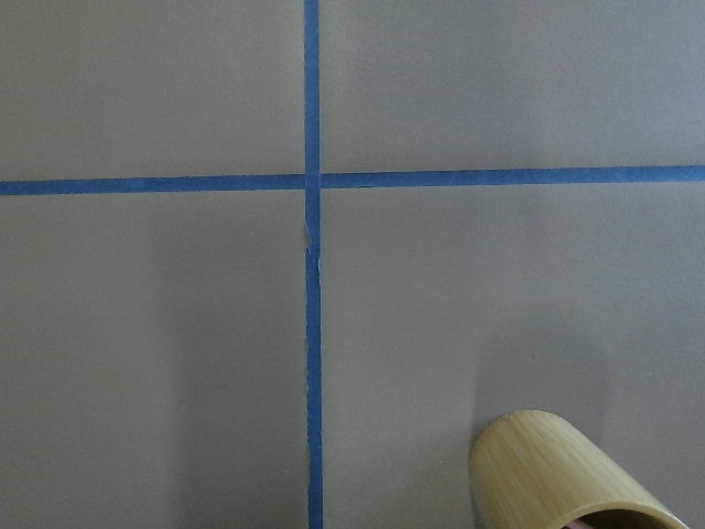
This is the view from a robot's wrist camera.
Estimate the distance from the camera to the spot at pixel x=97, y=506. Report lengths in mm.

351

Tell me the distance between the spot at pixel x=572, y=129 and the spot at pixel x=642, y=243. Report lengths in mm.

88

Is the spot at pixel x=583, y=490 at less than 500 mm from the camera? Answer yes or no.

yes

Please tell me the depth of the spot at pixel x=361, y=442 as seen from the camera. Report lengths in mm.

343

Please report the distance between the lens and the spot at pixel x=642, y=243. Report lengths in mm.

334

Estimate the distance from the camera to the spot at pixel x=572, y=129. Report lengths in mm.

336

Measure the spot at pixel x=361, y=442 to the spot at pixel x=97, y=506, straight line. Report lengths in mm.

189

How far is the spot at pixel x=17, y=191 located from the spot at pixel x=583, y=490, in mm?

386

